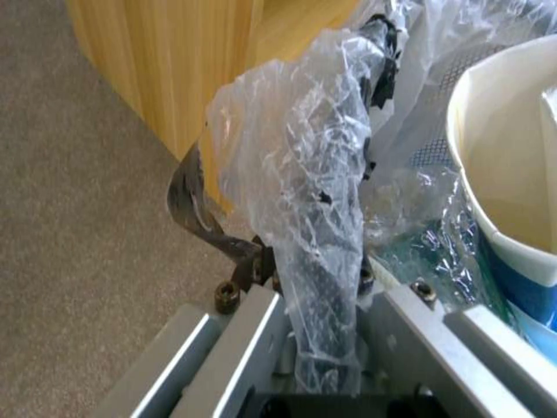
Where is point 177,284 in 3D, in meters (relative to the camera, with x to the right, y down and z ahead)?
(-0.149, 0.083, 0.423)

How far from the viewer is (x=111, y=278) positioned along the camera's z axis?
40.5 centimetres

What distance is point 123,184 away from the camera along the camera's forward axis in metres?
0.46

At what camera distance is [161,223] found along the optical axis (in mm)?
453

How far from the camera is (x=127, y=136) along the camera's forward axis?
498 millimetres

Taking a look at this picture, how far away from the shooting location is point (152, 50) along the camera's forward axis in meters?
0.39

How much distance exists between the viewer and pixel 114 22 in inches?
16.72

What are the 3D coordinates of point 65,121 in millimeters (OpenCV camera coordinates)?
(-365, -116, 482)

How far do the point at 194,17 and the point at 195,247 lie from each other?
24.9cm

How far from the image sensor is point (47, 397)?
0.34m

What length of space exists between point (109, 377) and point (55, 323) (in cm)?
9.0

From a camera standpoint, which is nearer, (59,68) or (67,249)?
(67,249)

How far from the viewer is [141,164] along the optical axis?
1.588ft

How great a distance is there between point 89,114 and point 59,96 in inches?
2.30

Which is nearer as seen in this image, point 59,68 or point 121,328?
point 121,328

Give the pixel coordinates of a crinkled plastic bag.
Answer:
(301, 175)

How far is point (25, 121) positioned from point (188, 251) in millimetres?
322
